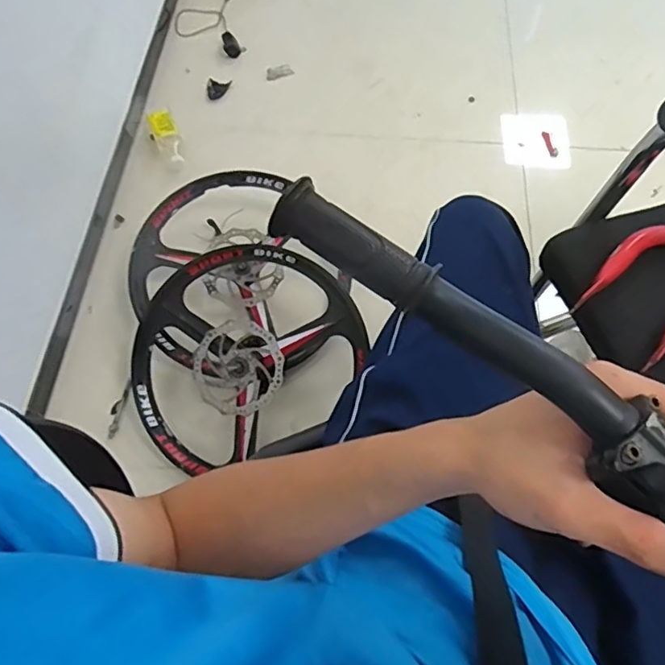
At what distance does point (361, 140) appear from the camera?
138.4cm

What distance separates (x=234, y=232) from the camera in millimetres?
1122

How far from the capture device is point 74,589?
245mm

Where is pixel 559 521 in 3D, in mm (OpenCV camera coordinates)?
(97, 80, 235)

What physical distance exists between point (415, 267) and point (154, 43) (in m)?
1.490

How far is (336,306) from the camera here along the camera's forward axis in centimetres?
97.2

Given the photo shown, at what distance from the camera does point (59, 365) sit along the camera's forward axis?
1079 millimetres

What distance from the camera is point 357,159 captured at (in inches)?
54.64

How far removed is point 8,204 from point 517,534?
30.11 inches

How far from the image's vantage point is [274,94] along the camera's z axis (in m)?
1.444

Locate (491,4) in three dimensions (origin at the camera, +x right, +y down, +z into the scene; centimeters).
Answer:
(46.4, -96.3, 155.1)

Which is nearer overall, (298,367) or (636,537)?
(636,537)

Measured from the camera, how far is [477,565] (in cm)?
41.3

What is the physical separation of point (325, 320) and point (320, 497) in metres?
0.653

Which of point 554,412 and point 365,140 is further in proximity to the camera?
point 365,140

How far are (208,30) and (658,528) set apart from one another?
65.90 inches

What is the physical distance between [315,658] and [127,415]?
856 millimetres

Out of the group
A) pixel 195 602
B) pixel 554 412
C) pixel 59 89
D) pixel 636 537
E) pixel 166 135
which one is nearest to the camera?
pixel 636 537

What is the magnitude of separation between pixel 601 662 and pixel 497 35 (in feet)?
4.975

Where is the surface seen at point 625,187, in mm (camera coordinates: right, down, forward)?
(360, -179, 645)

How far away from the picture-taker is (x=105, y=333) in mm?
1191

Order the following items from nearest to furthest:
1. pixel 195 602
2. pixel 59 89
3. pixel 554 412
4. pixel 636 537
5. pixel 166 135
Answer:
pixel 636 537
pixel 554 412
pixel 195 602
pixel 59 89
pixel 166 135

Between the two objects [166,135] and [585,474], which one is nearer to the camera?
[585,474]
